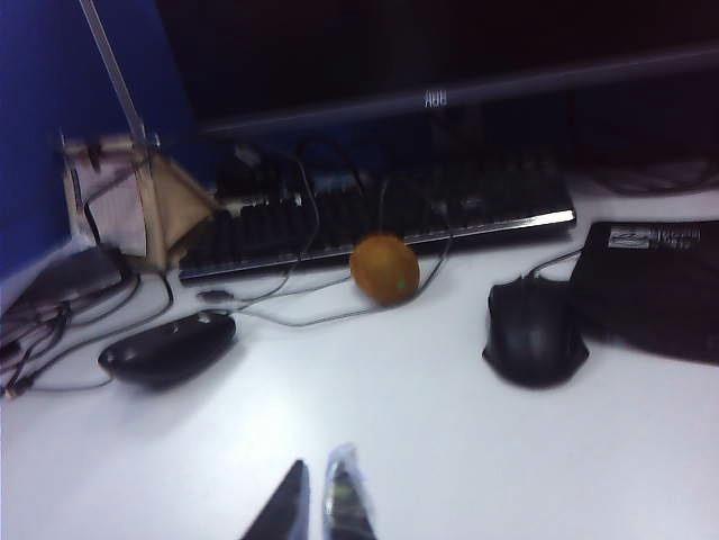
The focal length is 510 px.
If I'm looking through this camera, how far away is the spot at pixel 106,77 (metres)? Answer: 0.797 metres
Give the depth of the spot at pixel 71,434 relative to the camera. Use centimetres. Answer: 40.0 centimetres
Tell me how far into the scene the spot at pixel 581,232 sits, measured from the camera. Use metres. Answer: 0.514 metres
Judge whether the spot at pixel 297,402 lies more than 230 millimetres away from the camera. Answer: Yep
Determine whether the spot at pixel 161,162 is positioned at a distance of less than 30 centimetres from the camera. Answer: Nope
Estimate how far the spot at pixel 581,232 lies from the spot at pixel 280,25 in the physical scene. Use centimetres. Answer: 38.1 centimetres
